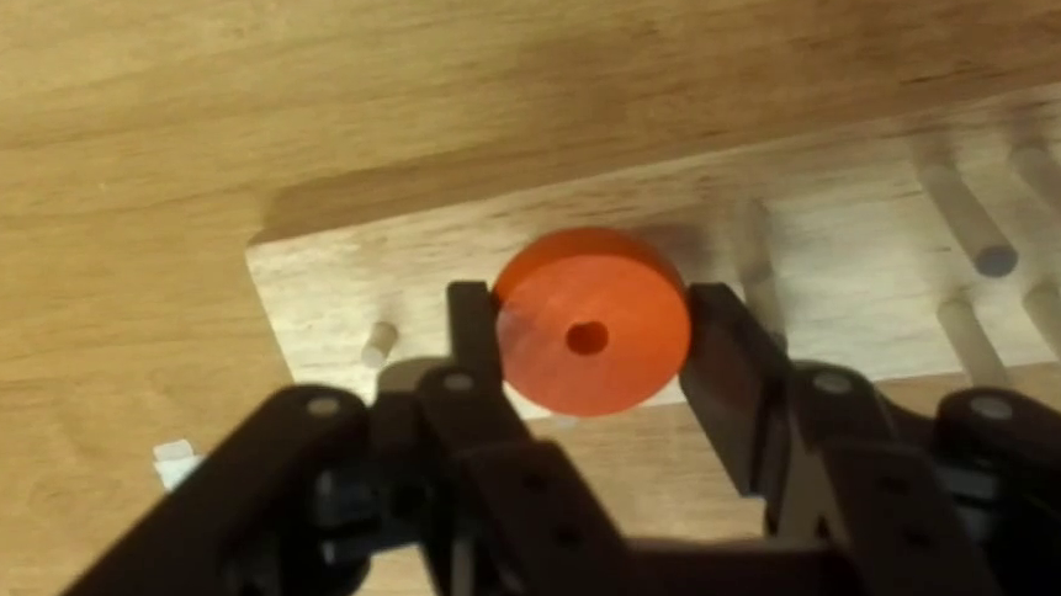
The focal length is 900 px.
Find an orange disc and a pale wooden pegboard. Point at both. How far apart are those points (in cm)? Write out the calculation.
Orange disc: at (619, 371), depth ≈ 16.2 cm
Pale wooden pegboard: at (839, 277), depth ≈ 17.3 cm
Gap across the image ≈ 4.8 cm
Depth gap = 17.3 - 16.2 = 1.1 cm
Straight-line distance = sqrt(gap across the image^2 + depth gap^2) = sqrt(4.8^2 + 1.1^2) = 4.9 cm
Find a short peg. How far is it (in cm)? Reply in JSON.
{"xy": [378, 345], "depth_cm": 20.4}
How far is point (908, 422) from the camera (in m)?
0.125
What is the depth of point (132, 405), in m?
0.252
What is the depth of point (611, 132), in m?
0.186
